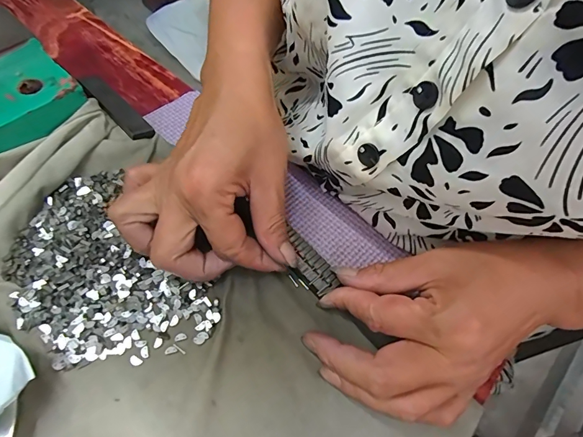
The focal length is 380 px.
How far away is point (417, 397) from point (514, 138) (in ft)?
0.414

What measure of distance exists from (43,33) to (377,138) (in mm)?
347

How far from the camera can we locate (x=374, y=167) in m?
0.206

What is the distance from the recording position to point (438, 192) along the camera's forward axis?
0.190 metres

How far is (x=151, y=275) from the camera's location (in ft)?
0.755

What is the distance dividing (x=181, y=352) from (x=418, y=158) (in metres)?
0.162

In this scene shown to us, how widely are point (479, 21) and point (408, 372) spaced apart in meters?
0.155

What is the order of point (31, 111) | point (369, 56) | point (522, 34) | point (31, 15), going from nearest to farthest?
point (522, 34)
point (369, 56)
point (31, 111)
point (31, 15)

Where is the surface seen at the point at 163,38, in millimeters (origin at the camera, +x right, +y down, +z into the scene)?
(-523, -735, 1554)

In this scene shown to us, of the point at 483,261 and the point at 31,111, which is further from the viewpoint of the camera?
the point at 31,111

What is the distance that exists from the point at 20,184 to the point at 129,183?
2.83 inches

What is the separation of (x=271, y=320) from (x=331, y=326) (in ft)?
0.120

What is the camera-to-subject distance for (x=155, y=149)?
0.930ft

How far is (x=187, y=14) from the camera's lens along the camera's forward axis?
5.083 feet

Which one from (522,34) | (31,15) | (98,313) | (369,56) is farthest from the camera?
(31,15)

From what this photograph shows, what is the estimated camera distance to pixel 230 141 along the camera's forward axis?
20.1 centimetres

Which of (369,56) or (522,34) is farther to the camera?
(369,56)

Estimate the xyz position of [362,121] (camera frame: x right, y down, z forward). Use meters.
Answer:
(0.037, -0.051, 0.203)

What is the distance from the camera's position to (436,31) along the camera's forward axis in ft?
0.550

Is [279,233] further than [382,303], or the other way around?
[279,233]

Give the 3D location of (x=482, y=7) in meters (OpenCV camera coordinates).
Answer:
(0.074, -0.082, 0.152)

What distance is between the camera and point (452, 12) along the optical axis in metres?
0.161

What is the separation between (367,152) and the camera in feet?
0.668
